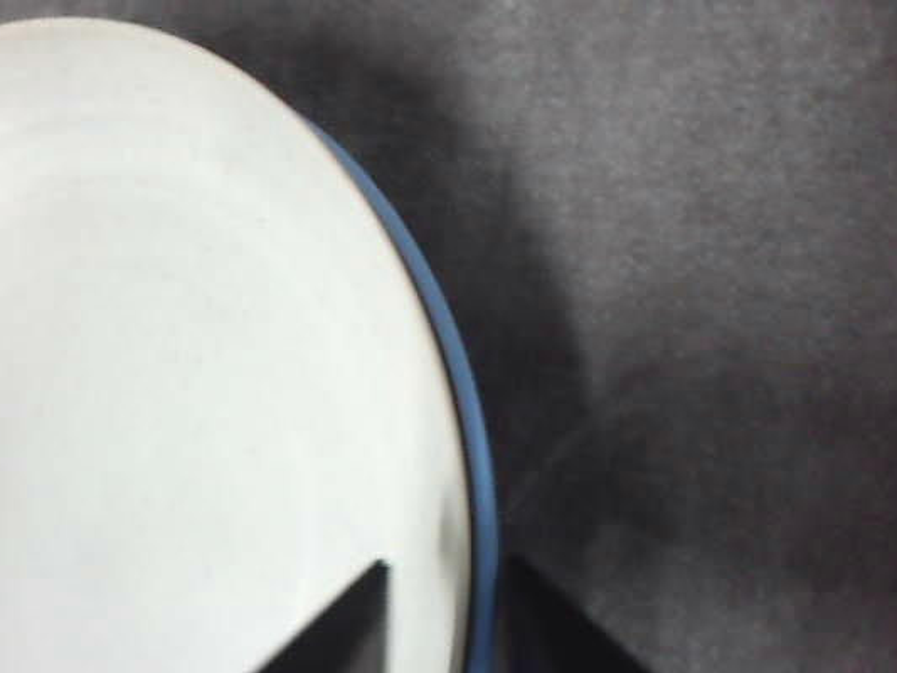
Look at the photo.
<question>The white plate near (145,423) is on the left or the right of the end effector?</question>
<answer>left</answer>
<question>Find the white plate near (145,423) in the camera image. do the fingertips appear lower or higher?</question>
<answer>lower</answer>
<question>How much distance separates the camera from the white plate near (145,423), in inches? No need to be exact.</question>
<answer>about 7 in</answer>
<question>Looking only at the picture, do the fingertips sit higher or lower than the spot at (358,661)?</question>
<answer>higher</answer>
